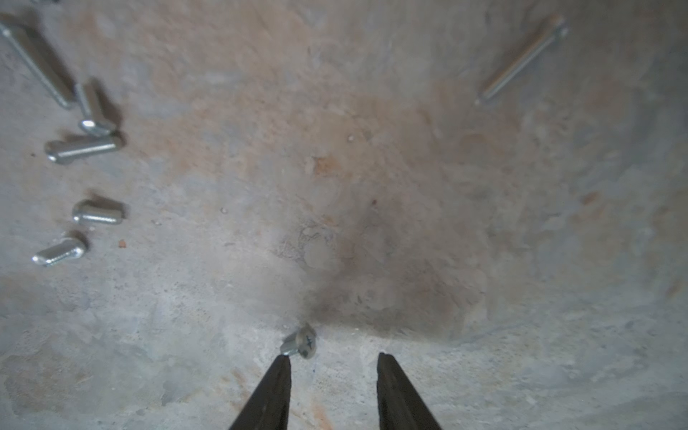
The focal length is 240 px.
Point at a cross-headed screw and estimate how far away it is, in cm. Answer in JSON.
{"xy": [303, 342], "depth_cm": 10.8}
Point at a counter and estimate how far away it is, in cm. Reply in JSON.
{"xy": [409, 168], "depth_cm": 8.4}
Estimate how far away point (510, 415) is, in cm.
12.0
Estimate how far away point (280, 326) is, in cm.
10.9
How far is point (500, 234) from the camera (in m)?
0.090
